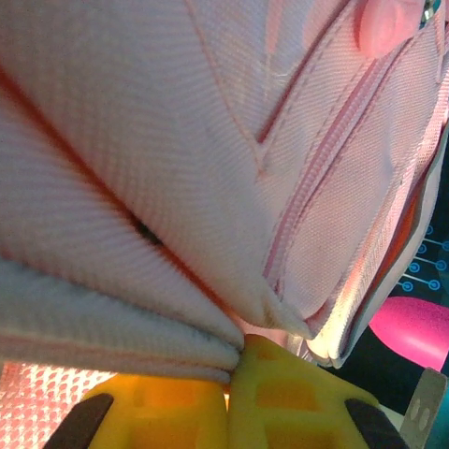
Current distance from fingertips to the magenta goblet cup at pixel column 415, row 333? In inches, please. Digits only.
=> 17.6
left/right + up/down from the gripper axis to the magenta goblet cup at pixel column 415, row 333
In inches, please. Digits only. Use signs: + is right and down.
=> [9.3, 10.1]
